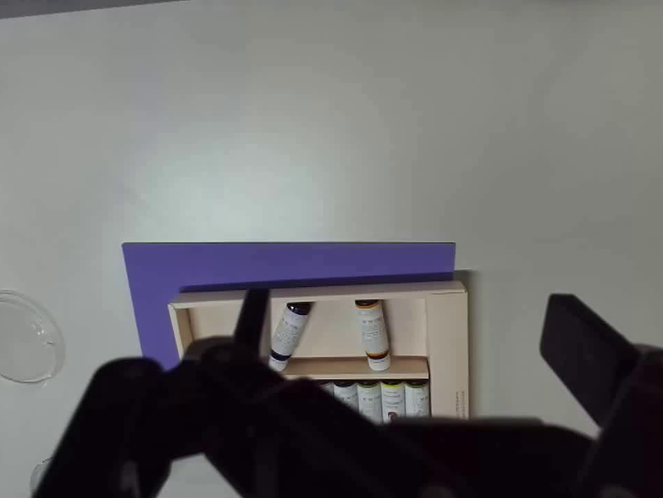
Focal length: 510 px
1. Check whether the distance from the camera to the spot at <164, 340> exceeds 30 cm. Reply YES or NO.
YES.
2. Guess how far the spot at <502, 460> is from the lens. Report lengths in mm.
Roughly 88 mm.
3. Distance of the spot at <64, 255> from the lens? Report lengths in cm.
Roughly 51.9 cm.
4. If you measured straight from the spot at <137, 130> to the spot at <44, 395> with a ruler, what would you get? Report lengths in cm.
Roughly 34.7 cm.
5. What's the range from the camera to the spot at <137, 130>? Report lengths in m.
Roughly 0.466 m.
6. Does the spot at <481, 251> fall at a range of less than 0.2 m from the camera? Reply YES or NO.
NO.
